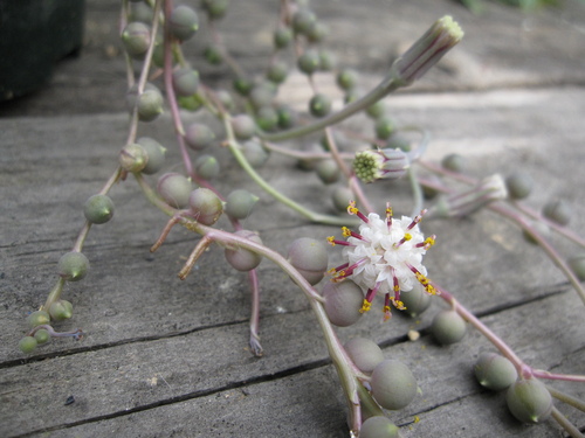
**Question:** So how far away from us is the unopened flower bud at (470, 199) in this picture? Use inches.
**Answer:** The camera is 6.2 inches from the unopened flower bud at (470, 199).

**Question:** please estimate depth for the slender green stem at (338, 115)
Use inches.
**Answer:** Somewhere near 5.6 inches.

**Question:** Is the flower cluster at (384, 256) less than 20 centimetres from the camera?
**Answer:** Yep.

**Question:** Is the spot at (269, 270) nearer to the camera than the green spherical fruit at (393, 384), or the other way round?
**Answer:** I'd say the green spherical fruit at (393, 384).

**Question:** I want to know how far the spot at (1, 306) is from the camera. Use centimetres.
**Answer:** Maybe 12.4 centimetres.

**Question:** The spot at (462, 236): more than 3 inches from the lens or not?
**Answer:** Yep.

